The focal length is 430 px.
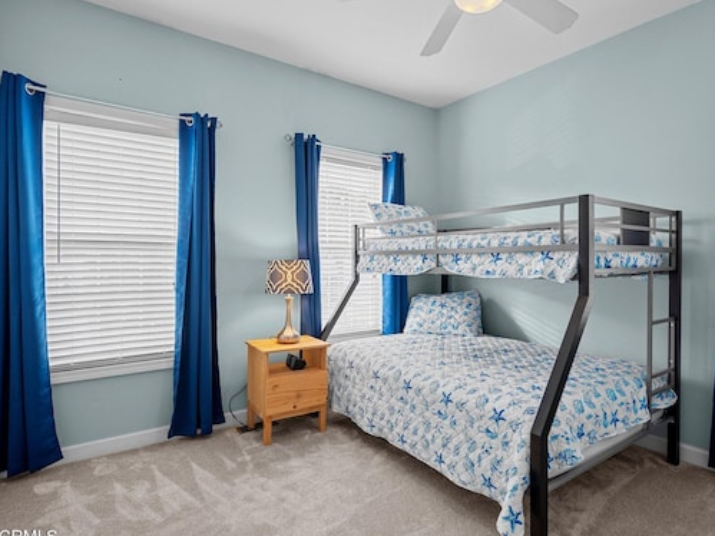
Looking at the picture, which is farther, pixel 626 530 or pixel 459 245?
pixel 459 245

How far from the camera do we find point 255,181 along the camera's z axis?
10.7 ft

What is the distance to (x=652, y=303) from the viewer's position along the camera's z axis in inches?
97.9

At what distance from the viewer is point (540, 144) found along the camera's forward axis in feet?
10.8

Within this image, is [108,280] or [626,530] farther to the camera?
[108,280]

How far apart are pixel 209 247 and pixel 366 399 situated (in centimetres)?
143

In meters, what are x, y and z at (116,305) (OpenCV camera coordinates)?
(-1.48, 0.23, 2.80)

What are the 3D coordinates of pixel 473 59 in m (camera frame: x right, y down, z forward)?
(0.88, -1.57, 3.17)

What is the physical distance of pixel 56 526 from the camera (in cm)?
204

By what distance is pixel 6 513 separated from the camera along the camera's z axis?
215cm

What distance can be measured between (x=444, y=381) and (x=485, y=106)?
2582 mm

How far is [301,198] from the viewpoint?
132 inches

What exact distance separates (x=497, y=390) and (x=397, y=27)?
2298 mm

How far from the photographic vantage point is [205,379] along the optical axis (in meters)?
2.92

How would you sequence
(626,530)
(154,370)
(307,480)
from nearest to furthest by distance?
(626,530)
(307,480)
(154,370)

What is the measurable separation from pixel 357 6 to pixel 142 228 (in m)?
1.92

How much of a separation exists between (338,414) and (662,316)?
2.35 meters

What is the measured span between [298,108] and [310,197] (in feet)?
2.36

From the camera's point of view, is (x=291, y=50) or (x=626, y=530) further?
(x=291, y=50)

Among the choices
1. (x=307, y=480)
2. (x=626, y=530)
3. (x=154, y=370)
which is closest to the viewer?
(x=626, y=530)

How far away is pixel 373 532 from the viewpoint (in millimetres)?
1926

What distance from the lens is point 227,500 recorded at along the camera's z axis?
7.24 ft

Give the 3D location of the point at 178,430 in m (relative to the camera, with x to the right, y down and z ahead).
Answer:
(-1.14, 1.04, 2.89)
